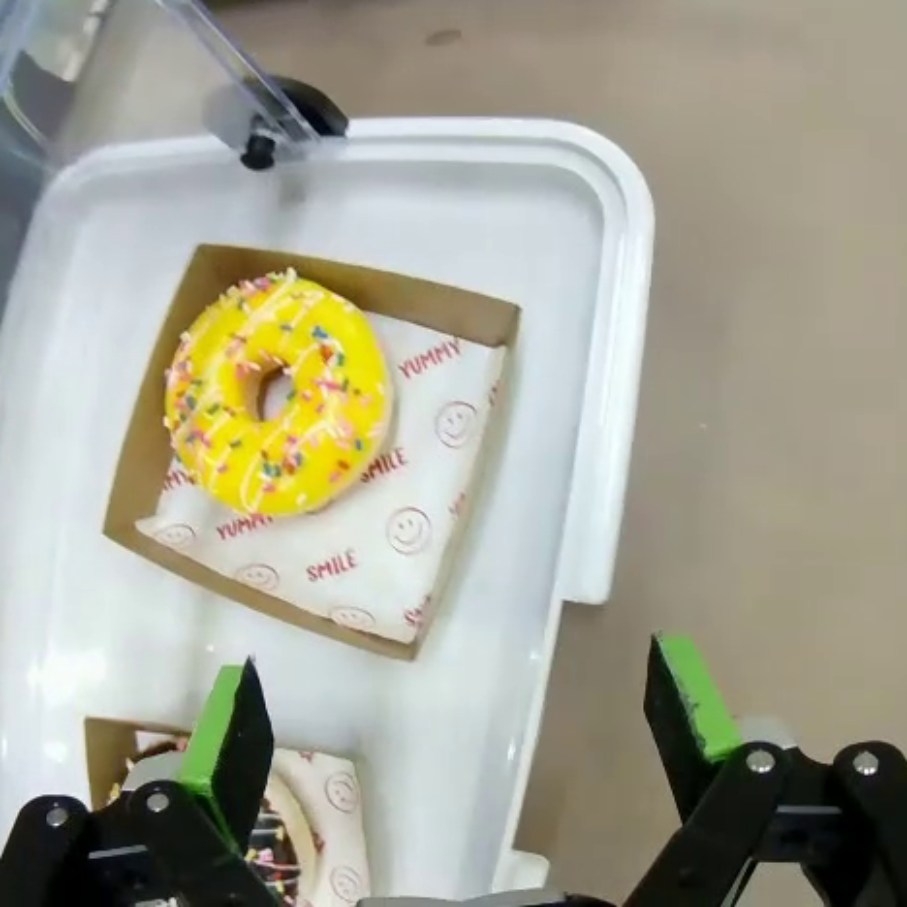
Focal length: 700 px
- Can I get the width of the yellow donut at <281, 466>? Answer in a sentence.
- It measures about 89mm.
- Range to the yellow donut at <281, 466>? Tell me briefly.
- 248mm or so.
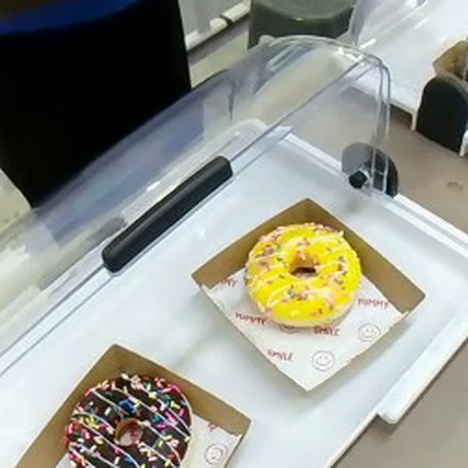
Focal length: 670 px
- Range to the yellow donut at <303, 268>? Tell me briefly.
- 546mm or so.
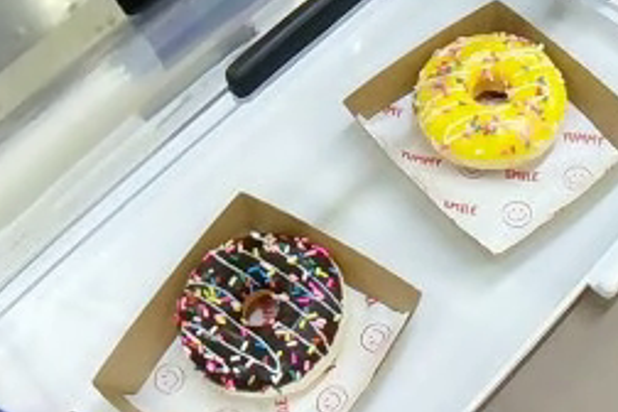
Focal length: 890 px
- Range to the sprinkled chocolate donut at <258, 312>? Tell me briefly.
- 466mm or so.
